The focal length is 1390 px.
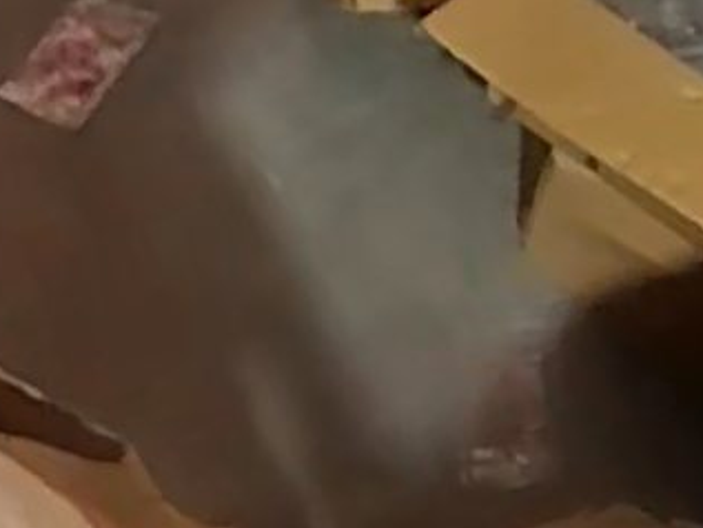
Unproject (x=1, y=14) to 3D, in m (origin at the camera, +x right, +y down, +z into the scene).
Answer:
(-0.402, -0.286, 1.602)

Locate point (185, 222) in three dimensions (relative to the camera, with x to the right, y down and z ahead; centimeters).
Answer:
(-17.9, -4.4, 150.0)

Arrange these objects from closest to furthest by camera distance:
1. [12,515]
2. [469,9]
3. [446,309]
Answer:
1. [12,515]
2. [469,9]
3. [446,309]

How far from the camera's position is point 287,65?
155.9 centimetres

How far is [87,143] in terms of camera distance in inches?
60.76

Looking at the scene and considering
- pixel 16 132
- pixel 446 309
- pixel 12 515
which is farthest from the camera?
pixel 16 132

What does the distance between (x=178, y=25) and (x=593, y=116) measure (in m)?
0.711

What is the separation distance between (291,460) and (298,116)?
15.09 inches

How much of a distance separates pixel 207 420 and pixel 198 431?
0.014 m

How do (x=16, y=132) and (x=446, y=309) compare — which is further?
(x=16, y=132)

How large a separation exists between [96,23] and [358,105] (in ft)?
1.065

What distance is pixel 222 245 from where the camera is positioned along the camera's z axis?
1.483m

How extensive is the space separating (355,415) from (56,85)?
517 millimetres

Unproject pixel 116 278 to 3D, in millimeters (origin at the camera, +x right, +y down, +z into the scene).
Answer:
(-250, 15, 1486)

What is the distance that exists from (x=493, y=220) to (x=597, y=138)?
421 millimetres

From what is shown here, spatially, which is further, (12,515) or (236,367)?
(236,367)

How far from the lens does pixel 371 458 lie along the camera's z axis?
1380 mm

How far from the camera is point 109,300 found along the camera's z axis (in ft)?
4.844

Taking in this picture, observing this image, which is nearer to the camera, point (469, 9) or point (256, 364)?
point (469, 9)

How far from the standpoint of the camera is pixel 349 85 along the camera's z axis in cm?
153.0

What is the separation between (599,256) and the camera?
1358 mm

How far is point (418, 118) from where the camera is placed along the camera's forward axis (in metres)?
1.491

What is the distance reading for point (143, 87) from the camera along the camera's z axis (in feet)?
5.142
